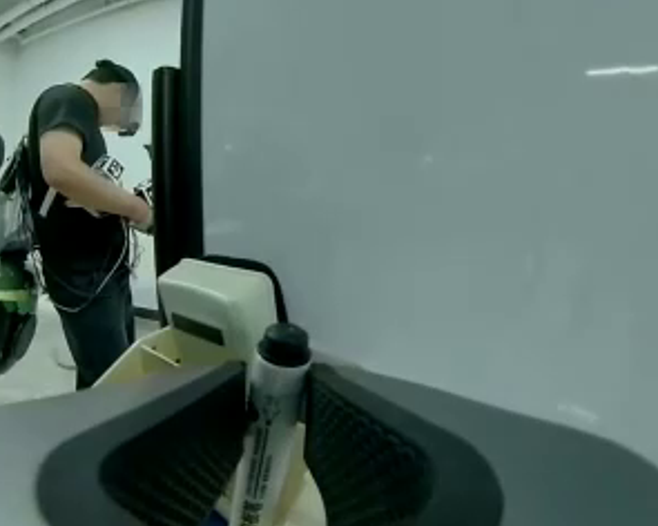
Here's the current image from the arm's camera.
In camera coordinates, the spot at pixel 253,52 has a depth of 16.1 centimeters.
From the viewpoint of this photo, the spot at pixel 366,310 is 17.3 centimeters away.
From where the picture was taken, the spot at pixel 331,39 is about 14.3 centimeters away.
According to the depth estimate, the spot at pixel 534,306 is 14.0 centimeters from the camera.
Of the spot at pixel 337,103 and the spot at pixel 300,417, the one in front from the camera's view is the spot at pixel 300,417.
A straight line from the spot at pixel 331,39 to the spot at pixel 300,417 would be 16.6 centimeters long.
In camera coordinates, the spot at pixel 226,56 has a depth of 16.8 centimeters.
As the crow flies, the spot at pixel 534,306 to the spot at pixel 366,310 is 7.7 centimeters.
